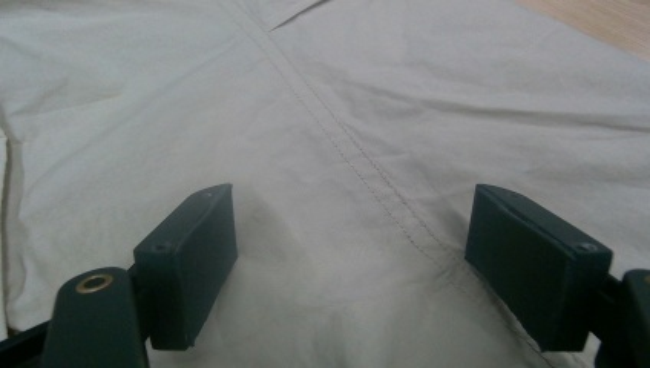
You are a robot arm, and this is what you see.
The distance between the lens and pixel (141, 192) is 12 cm.
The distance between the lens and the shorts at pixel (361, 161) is 12 cm.
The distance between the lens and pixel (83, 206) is 12 cm.
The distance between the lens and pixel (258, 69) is 15 cm.
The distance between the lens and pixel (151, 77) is 15 cm.
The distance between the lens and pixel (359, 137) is 13 cm.
